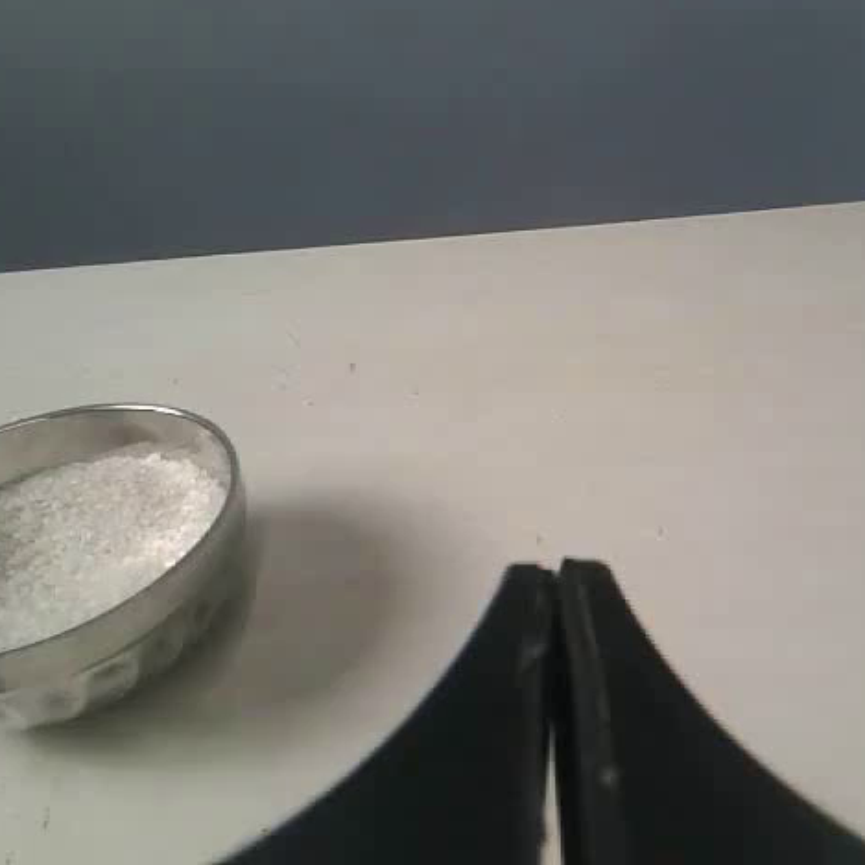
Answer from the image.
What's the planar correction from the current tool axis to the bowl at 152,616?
13.0 cm to the left; 10.0 cm down
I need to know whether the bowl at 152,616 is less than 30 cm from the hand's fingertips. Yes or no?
yes
